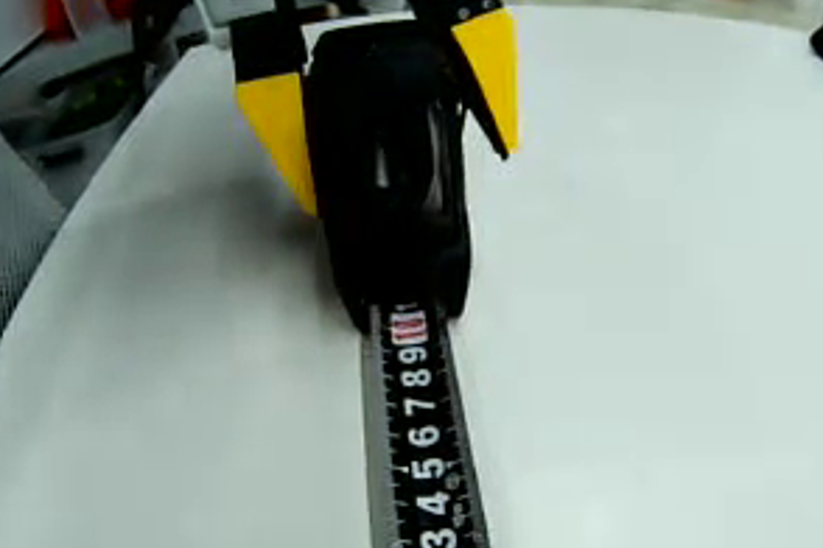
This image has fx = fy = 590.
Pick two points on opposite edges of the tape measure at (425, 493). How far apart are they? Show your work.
Real size ≈ 2.6 cm
Edges: (373, 504), (478, 483)
Size in pixels = √((478 − 373)² + (504 − 483)²) = 107 px
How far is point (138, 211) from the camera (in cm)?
26.0
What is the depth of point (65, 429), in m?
0.168
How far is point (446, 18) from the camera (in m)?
0.169
